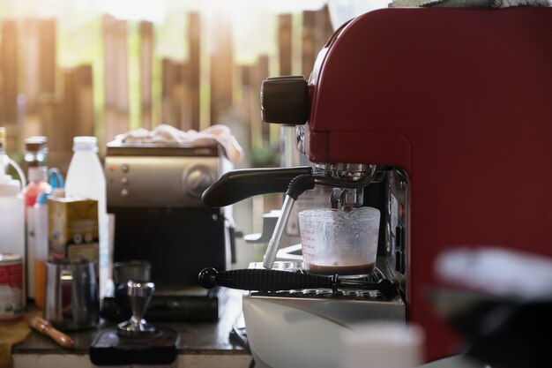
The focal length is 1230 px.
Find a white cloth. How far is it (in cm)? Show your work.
Location: (187, 138)
Edge pixels: (117, 135), (239, 144)
Size in pixels = sqrt((239 - 117)^2 + (144 - 135)^2) = 122 px
True size: about 18.4 cm
Distance from the camera = focal length * true size / size in pixels = 1230 * 18.4 / 122 = 185.5 cm
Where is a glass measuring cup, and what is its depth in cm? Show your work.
Location: (339, 240)
Edge pixels: (301, 241), (376, 239)
Size in pixels = sqrt((376 - 301)^2 + (241 - 239)^2) = 75 px
True size: about 8.1 cm
Distance from the camera = focal length * true size / size in pixels = 1230 * 8.1 / 75 = 132.8 cm
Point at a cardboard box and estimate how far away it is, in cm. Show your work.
Location: (73, 229)
Edge pixels: (66, 198), (78, 258)
Size in pixels = sqrt((78 - 66)^2 + (258 - 198)^2) = 61 px
True size: about 8.7 cm
Distance from the camera = focal length * true size / size in pixels = 1230 * 8.7 / 61 = 175.4 cm
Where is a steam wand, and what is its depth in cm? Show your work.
Location: (291, 199)
Edge pixels: (263, 259), (374, 167)
Size in pixels = sqrt((374 - 263)^2 + (259 - 167)^2) = 144 px
True size: about 14.7 cm
Distance from the camera = focal length * true size / size in pixels = 1230 * 14.7 / 144 = 125.6 cm
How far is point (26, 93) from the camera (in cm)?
227.5
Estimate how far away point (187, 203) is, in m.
1.774
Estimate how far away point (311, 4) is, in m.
2.241
